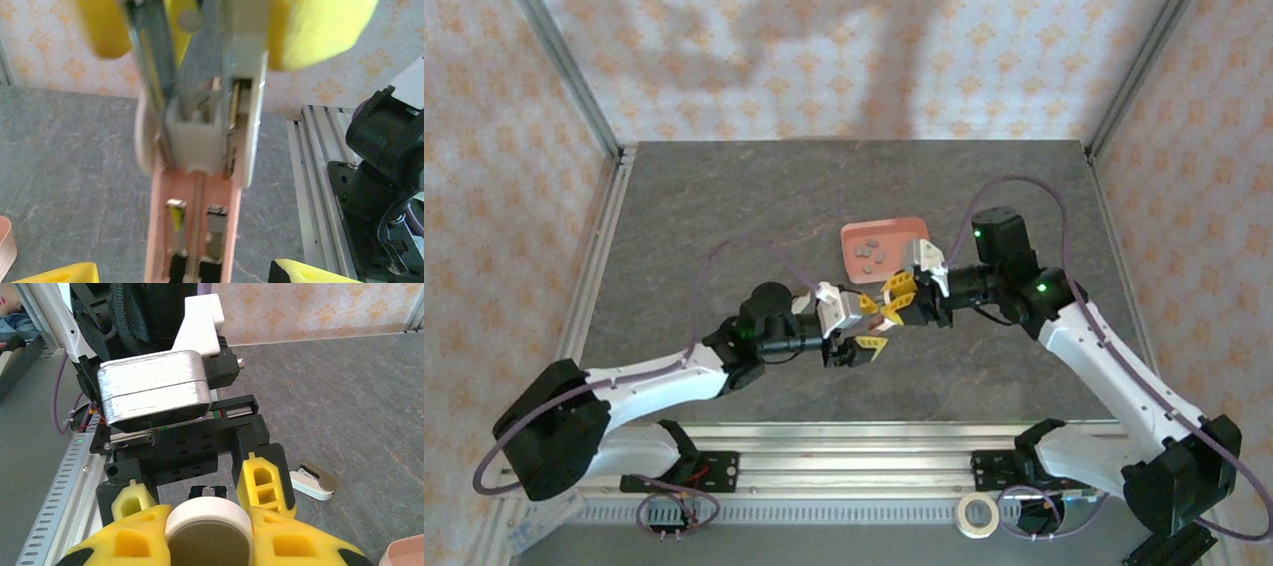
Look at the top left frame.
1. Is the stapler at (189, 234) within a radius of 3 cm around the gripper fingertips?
Yes
